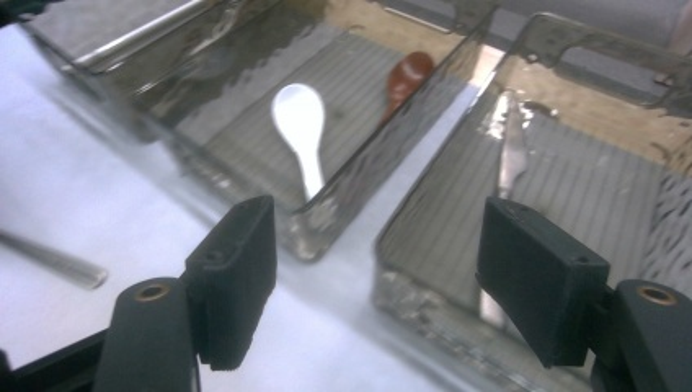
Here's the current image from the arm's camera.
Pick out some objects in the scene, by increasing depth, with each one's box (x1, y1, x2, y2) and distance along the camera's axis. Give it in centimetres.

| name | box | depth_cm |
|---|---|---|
| silver metal utensil handle | [0, 230, 108, 289] | 24.9 |
| gray mesh tray | [374, 15, 692, 390] | 29.4 |
| silver knife | [480, 90, 527, 328] | 29.6 |
| white spoon | [271, 83, 325, 199] | 30.3 |
| gray mesh tray | [72, 0, 495, 260] | 32.2 |
| brown spoon | [382, 52, 434, 122] | 32.5 |

